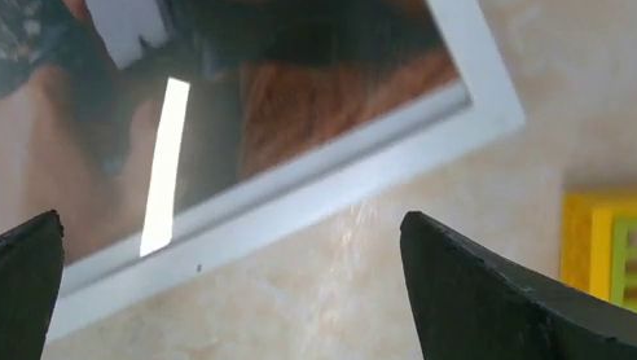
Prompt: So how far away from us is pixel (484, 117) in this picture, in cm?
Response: 30.3 cm.

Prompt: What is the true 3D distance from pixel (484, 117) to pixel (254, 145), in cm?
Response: 12.1 cm.

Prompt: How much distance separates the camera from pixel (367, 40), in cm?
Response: 29.0 cm.

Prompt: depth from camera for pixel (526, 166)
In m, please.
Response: 0.312 m.

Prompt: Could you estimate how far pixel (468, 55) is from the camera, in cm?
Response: 29.4 cm.

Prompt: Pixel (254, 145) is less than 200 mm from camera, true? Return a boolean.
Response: False

